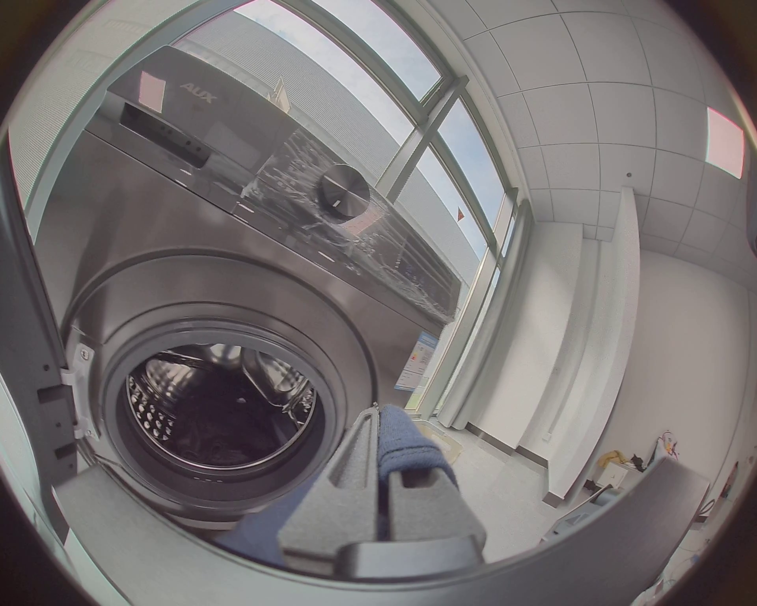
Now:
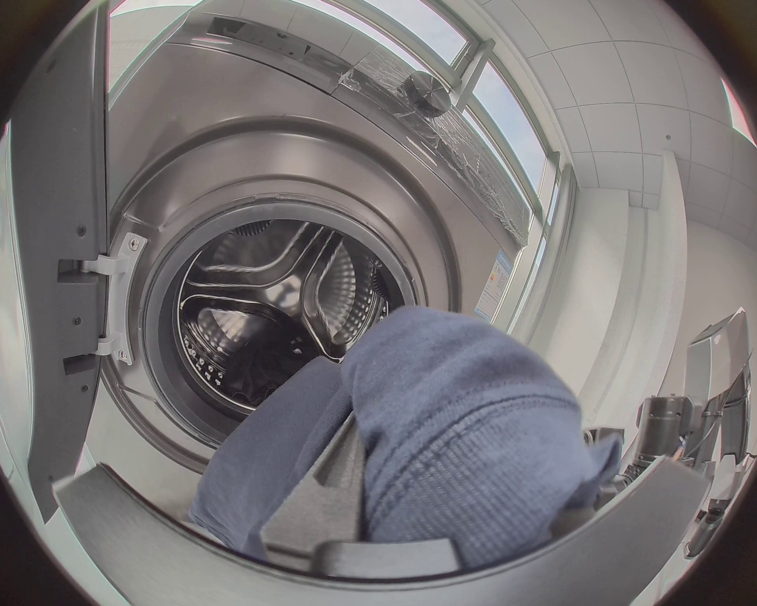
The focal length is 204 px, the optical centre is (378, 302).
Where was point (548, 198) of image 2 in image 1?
[504, 231]
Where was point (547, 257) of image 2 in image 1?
[499, 288]
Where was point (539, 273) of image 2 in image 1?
[492, 304]
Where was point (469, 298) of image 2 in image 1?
[388, 379]
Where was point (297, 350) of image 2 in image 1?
[241, 400]
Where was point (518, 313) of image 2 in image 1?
[471, 342]
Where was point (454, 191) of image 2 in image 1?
[369, 293]
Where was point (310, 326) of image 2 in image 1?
[251, 378]
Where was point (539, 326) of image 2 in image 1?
[492, 353]
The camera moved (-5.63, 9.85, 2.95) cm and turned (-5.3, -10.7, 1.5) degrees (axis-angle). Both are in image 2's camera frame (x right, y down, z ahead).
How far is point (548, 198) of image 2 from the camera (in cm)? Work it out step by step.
In image 1: (504, 231)
Lens distortion: too large to triangulate
Depth ≈ 163.9 cm
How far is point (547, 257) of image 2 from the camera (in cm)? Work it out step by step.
In image 1: (499, 288)
Lens distortion: too large to triangulate
Depth ≈ 169.0 cm
